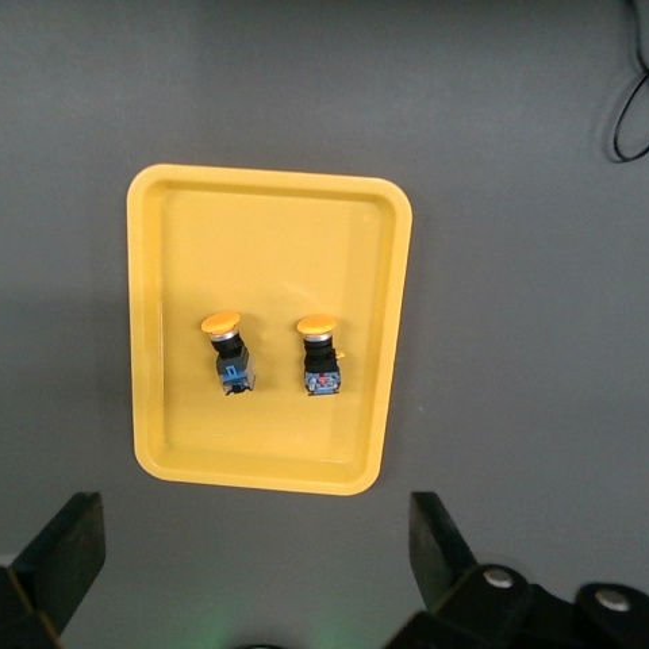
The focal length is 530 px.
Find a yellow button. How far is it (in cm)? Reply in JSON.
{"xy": [221, 323], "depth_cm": 51.4}
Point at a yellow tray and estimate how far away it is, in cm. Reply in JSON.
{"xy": [272, 246], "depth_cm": 52.5}
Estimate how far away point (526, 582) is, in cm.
10.4
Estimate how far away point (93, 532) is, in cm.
14.6
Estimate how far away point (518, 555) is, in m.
0.61
